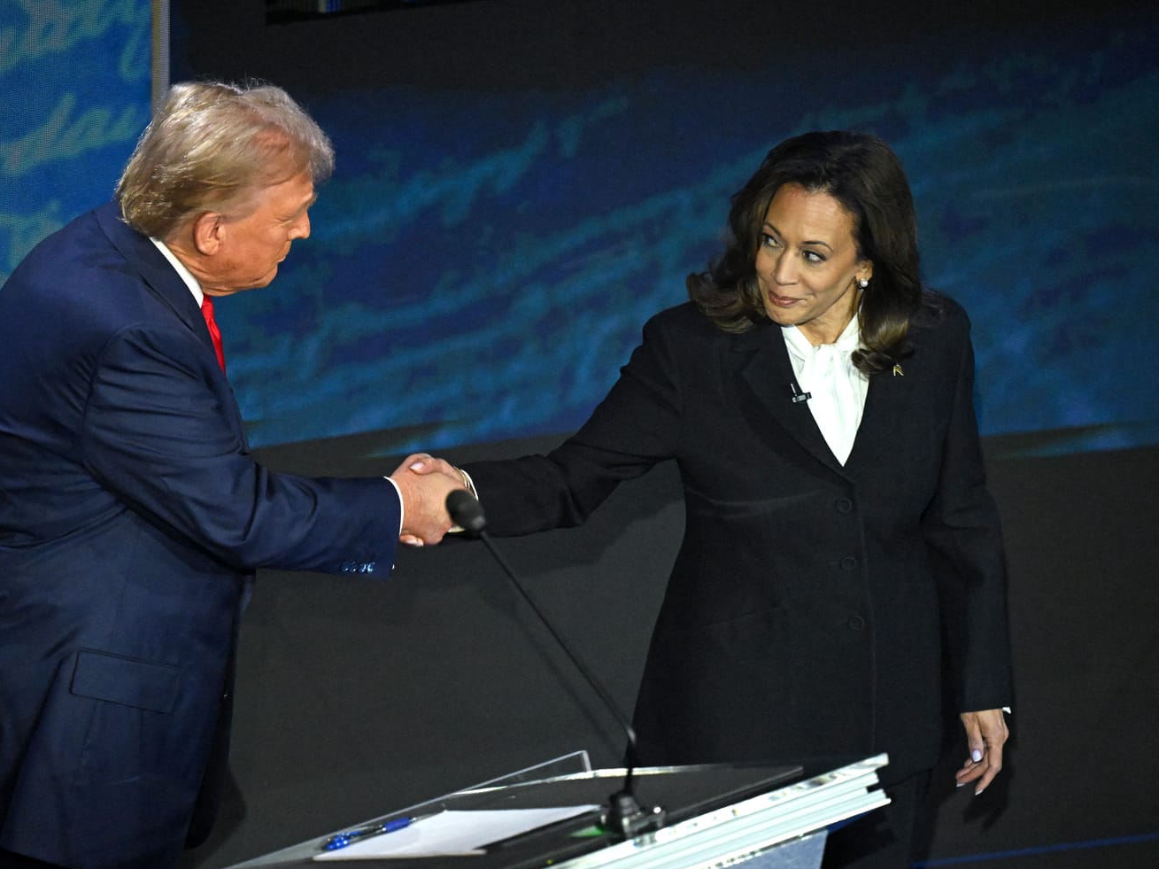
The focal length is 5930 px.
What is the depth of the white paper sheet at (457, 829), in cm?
665.5
